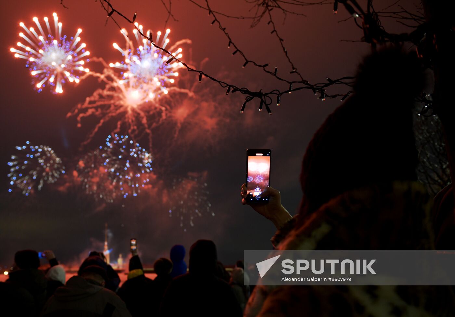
The camera is separated from the smartphone located at column 257, row 174 by 1.65 metres.
The camera is separated from pixel column 328, row 200 by 1.23 metres.
The camera is separated from pixel column 363, row 98 by 1.25 metres.
The camera is separated from pixel column 338, row 179 by 1.23 metres.
The camera is separated from pixel column 402, row 248 by 1.21 metres.
The estimated distance from the smartphone located at column 257, row 174 to pixel column 338, row 179 is 0.45 metres.
A straight line from pixel column 363, row 98 to pixel column 328, row 200 would be 0.24 metres long.
